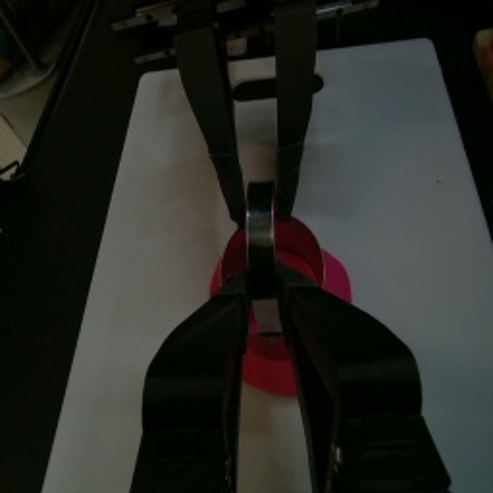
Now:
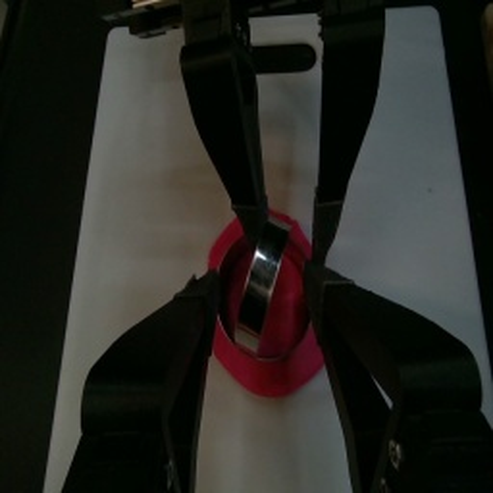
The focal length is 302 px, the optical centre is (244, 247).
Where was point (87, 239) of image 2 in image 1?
[120, 234]
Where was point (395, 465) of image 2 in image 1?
on the gripper
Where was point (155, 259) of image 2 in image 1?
[181, 249]
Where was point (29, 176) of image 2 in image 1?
[74, 185]
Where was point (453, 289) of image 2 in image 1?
[487, 272]
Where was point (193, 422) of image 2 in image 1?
on the gripper
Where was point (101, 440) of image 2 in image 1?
on the gripper
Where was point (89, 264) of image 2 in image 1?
[120, 256]
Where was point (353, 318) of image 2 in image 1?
on the gripper
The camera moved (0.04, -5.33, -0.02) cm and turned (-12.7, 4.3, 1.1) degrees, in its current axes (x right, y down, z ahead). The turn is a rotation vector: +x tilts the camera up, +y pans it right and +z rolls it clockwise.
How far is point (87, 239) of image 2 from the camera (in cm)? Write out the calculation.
Match in image 1: (120, 234)
Lens distortion: small
Without the rotation = (120, 234) rotated by (12.7, -4.3, -1.1) degrees = (87, 166)
Shift in y = 166 - 239 = -73 px
Pixels from centre = 166 - 247 = -81 px
Depth = (focal length * move down - pixels from centre * move ahead) / shift = (302 * (-5.33) - (-81) * (-0.02)) / (-73) = (-1609.66 - 1.62) / (-73) = -1611.28 / (-73) = 22.1 cm
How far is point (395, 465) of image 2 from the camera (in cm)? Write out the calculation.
Match in image 1: it moves with the camera, so can't triangulate
Depth: about 7.5 cm
